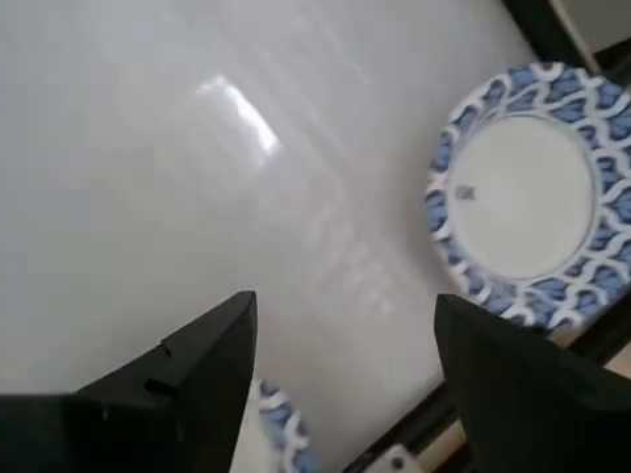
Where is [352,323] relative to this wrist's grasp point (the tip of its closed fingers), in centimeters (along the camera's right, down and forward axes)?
(2.0, 4.6, 20.5)

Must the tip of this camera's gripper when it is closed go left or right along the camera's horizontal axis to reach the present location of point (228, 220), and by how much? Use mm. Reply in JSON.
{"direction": "left", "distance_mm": 69}

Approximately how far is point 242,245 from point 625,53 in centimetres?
31.0

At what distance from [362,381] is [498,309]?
112 mm

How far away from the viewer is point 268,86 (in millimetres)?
294

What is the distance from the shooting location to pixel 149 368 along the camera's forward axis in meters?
0.06

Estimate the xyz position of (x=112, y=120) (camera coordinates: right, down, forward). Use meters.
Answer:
(-0.134, -0.077, 0.274)

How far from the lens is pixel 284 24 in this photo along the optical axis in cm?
29.4

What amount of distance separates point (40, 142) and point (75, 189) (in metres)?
0.04

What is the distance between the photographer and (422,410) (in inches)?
12.76

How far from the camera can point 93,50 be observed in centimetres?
27.0

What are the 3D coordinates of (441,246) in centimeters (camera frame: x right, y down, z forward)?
(8.2, 0.7, 27.9)

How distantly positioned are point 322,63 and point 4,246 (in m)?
0.25

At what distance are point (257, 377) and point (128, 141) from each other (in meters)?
0.19

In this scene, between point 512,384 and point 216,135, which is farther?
point 216,135

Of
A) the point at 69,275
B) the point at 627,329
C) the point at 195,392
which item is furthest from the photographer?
the point at 627,329

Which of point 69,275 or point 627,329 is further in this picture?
point 627,329

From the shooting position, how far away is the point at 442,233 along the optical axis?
27.9cm

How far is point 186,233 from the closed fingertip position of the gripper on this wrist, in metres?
0.20

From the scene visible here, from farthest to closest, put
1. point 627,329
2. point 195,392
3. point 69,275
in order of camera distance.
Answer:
1. point 627,329
2. point 69,275
3. point 195,392

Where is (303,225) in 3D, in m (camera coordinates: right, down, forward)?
(-0.009, -0.008, 0.303)

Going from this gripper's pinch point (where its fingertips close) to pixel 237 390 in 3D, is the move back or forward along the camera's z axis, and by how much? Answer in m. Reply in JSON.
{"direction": "back", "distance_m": 0.025}

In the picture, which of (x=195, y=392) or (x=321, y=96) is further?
(x=321, y=96)

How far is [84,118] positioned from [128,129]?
0.03 meters

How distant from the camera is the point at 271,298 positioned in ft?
0.99

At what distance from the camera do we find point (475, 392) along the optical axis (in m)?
0.09

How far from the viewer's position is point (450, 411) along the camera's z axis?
318 mm
